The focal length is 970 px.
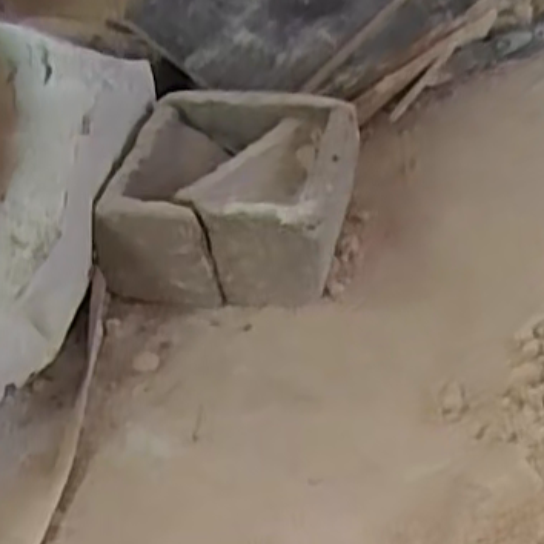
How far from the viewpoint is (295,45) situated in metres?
0.982

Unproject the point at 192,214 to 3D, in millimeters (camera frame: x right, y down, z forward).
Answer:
(-62, -45, 767)

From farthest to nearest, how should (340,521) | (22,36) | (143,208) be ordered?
(22,36), (143,208), (340,521)

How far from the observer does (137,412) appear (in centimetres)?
76.1

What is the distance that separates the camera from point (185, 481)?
2.367 ft

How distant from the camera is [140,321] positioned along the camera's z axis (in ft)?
2.758

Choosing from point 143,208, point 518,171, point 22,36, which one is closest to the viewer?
point 143,208

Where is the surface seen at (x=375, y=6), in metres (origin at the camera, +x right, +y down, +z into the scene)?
(0.104, -0.267, 1.009)

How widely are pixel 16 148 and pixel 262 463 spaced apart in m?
0.346

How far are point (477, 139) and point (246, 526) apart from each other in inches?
20.95

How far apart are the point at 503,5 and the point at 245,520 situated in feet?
2.451

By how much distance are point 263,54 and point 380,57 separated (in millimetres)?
117

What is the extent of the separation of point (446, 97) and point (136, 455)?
56.3 cm

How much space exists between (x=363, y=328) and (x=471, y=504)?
7.68 inches

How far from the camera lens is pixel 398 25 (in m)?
1.016

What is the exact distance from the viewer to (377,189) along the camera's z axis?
3.206ft

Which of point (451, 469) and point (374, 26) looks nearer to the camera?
point (451, 469)

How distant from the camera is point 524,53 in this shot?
116.2 cm

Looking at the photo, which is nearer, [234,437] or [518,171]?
[234,437]

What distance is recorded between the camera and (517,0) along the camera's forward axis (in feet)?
3.961

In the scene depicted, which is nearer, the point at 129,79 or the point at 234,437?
the point at 234,437

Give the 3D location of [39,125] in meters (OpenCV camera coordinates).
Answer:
(-0.199, -0.125, 0.836)

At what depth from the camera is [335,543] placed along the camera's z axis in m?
0.679
